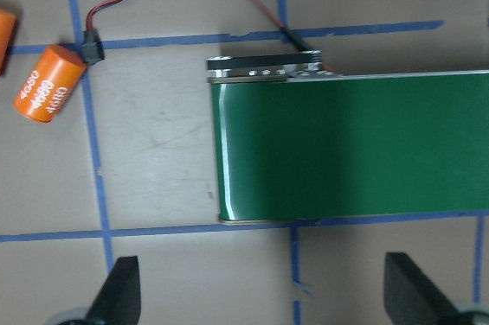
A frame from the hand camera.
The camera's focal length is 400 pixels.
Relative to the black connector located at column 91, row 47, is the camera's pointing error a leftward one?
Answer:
No.
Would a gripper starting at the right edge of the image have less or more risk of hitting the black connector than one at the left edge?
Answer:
Less.
